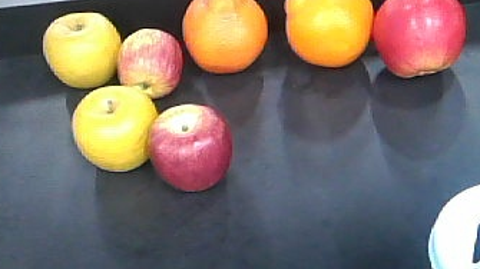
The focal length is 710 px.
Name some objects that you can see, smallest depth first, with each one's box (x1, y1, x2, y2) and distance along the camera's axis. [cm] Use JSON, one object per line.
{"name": "red apple", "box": [150, 104, 232, 192], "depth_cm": 62.2}
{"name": "yellow apple", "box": [72, 86, 158, 172], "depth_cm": 64.6}
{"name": "red apple", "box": [117, 29, 183, 99], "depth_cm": 71.5}
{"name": "yellow apple", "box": [43, 11, 122, 89], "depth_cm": 72.7}

